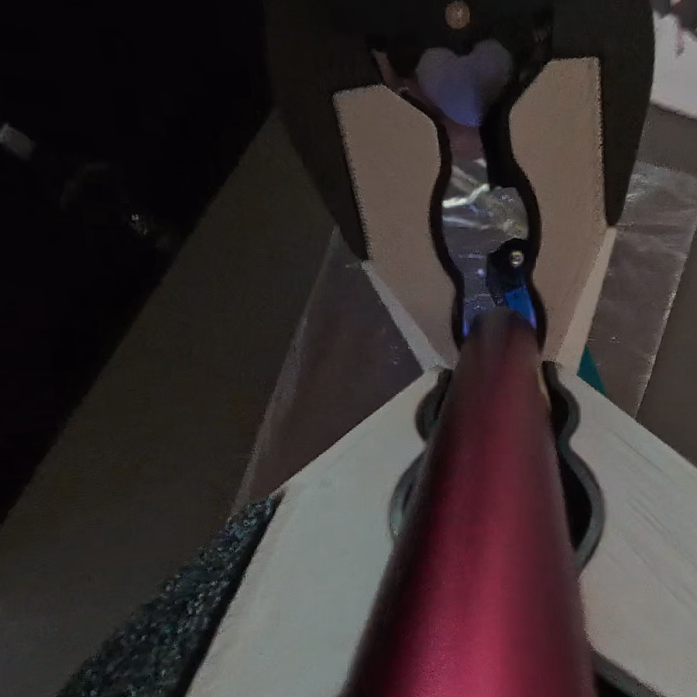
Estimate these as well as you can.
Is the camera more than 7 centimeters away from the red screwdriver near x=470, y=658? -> No
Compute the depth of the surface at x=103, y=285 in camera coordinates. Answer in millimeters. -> Depth: 345 millimeters.
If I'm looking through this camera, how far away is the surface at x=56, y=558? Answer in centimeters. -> 32.9 centimeters.
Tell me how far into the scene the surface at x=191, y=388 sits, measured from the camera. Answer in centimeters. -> I'd say 33.6 centimeters.
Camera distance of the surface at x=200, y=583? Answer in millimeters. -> The camera is 84 millimeters from the surface at x=200, y=583.
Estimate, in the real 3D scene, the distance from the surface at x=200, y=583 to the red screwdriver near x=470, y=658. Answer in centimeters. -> I get 4.5 centimeters.
